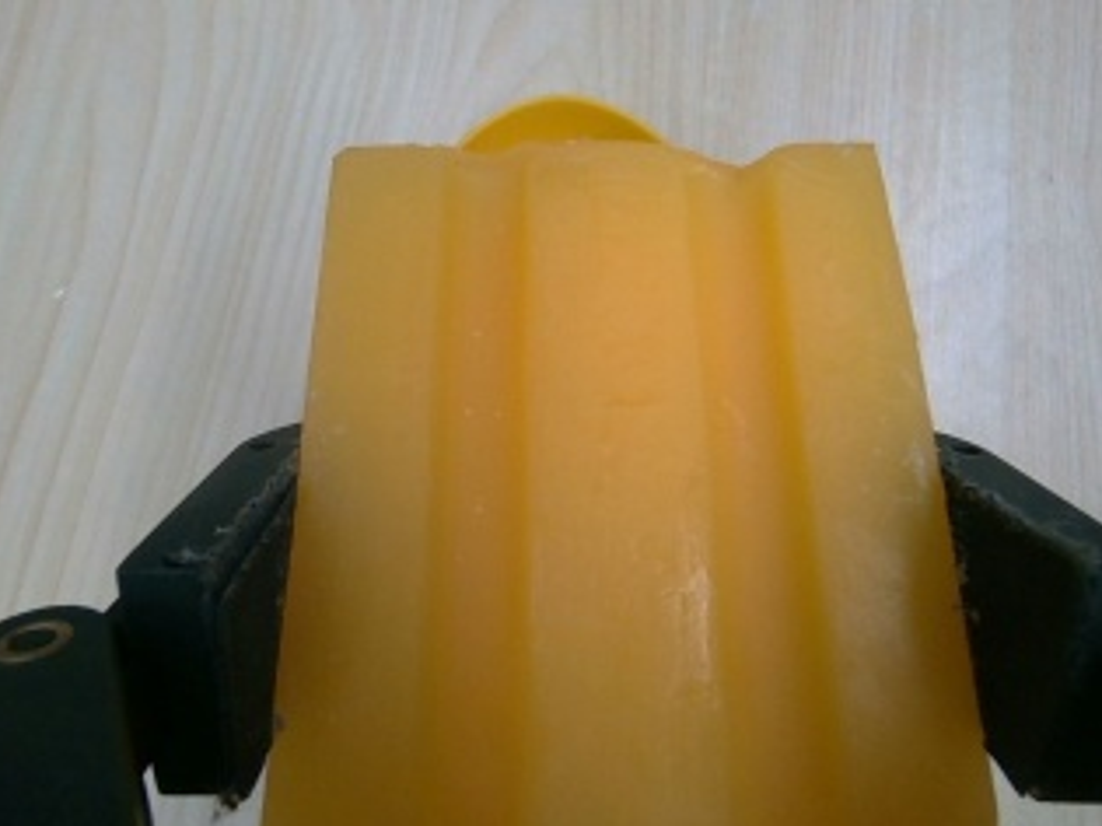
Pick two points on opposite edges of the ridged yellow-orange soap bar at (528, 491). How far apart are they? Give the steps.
Physical span ≈ 6.7 cm
Edges: (302, 491), (939, 491)
Apparent span = 939 − 302 = 637 px
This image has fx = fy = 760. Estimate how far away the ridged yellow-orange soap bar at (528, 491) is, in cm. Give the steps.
Distance = focal length × physical span / apparent span = 760 × 6.7 / 637 = 8.0 cm
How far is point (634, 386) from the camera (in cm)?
8.1
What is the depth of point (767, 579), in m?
0.076
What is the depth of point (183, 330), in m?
0.217
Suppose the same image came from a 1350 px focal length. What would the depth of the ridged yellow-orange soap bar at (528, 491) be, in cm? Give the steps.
Distance = focal length × physical span / apparent span = 1350 × 6.7 / 637 = 14.2 cm
